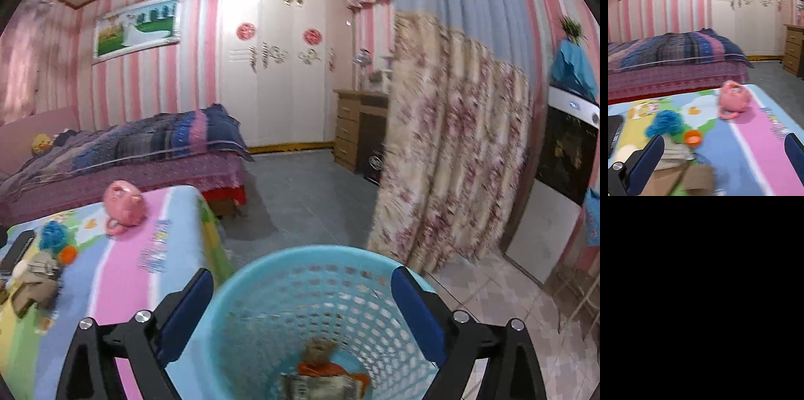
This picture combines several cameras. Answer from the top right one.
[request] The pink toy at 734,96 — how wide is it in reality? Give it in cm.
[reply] Probably around 8.2 cm.
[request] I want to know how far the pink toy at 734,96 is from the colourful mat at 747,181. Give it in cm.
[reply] Around 20.6 cm.
